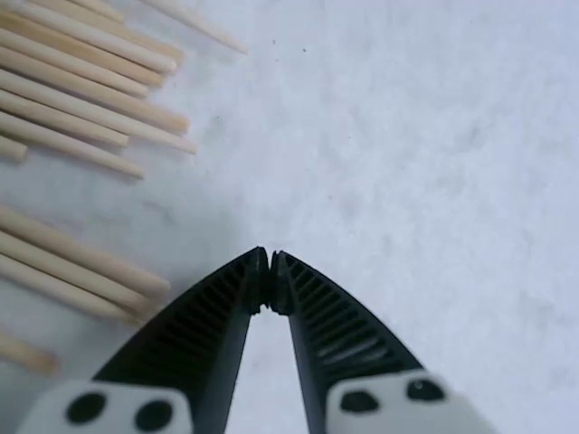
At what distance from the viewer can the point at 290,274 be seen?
12.2 centimetres

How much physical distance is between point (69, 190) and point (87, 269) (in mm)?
30

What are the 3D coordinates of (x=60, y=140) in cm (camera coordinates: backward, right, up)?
(-14.6, -8.5, 2.7)

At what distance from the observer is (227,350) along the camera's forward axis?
0.100 meters

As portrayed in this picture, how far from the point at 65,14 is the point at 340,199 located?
127mm

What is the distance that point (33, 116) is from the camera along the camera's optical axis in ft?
0.473

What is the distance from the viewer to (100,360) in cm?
14.2

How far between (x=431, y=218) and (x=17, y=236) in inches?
6.49

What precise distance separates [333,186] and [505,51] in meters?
0.123

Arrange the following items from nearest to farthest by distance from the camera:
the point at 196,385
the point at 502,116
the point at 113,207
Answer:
1. the point at 196,385
2. the point at 113,207
3. the point at 502,116

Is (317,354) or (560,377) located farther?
(560,377)

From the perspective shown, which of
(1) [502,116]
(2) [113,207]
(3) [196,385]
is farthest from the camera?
(1) [502,116]

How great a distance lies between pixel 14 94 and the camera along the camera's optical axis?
14.5cm

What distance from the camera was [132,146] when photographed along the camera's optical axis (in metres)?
0.155

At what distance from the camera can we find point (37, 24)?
0.485ft

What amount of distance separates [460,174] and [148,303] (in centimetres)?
15.0

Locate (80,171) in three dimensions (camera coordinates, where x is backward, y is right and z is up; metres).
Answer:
(-0.149, -0.079, 0.017)

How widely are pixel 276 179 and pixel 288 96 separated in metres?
0.038

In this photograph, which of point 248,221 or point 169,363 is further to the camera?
point 248,221

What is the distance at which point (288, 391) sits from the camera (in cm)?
15.9

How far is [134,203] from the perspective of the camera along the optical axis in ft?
0.501

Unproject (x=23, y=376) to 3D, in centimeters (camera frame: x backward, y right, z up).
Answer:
(-13.5, -9.1, -5.3)

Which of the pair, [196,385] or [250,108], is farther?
[250,108]
